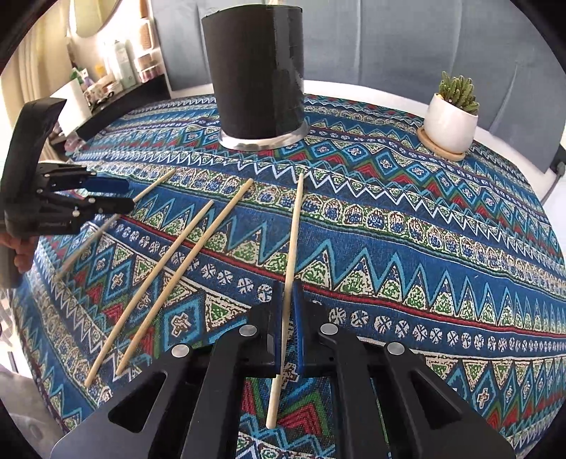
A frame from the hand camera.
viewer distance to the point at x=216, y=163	21.9cm.
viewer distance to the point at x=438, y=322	10.7cm.
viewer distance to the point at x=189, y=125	29.3cm.
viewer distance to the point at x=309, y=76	40.3cm.
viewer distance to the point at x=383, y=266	13.7cm.
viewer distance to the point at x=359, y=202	17.3cm.
